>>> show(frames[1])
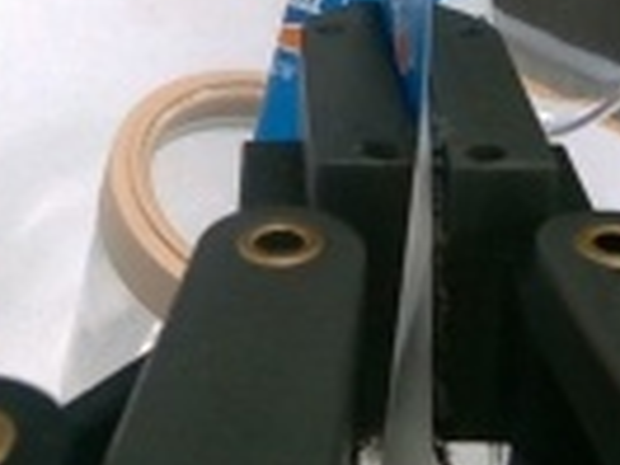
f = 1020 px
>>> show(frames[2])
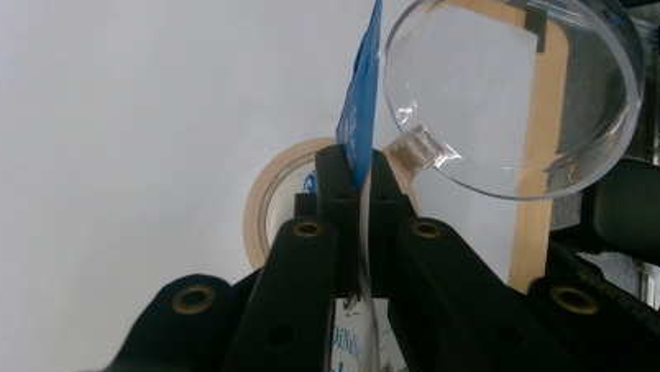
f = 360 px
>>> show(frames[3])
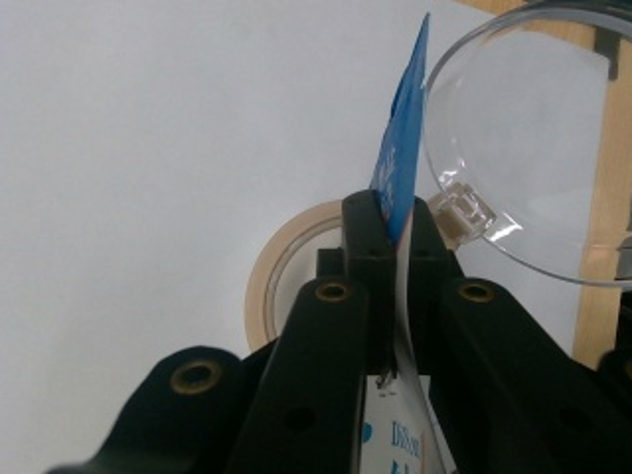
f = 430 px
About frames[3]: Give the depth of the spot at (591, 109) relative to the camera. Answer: Somewhere near 11.1 inches.
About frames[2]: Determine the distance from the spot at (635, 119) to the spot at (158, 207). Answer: Best guess: 9.4 inches.
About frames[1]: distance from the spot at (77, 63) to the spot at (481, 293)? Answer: It comes to 12.8 inches.
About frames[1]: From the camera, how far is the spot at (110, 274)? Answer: 9.4 inches, roughly.
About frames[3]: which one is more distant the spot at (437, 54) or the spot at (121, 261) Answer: That would be the spot at (437, 54).
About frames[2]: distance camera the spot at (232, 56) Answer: 10.2 inches.
